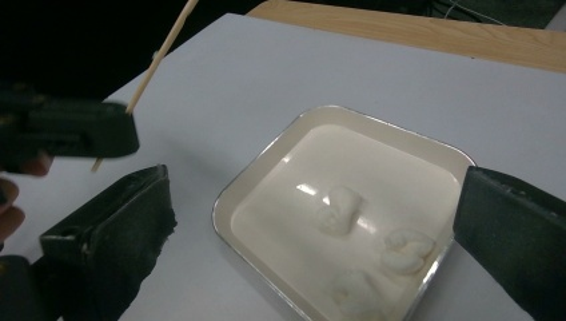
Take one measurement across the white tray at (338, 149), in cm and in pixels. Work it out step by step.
Physical span: about 15.3 cm
Edge pixels: (233, 180), (442, 255)
Span in the image = sqrt((442 - 233)^2 + (255 - 180)^2) = 222 px
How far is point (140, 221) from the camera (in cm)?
7.0
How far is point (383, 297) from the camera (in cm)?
17.0
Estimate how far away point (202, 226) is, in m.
0.238
